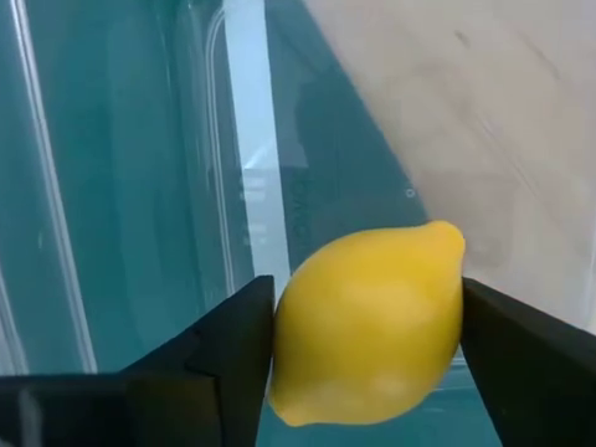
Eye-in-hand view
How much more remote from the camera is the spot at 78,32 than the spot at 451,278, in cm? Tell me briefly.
Just about 3.2 centimeters.
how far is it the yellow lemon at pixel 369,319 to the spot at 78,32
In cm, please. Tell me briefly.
Around 12.0 centimeters, point to point.
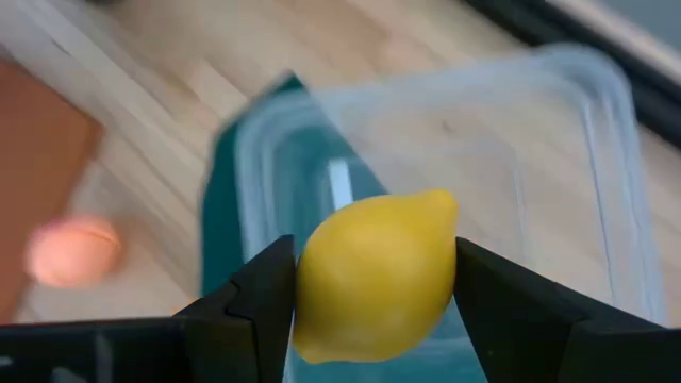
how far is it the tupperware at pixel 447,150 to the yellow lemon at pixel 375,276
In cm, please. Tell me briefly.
Around 15.6 centimeters, point to point.
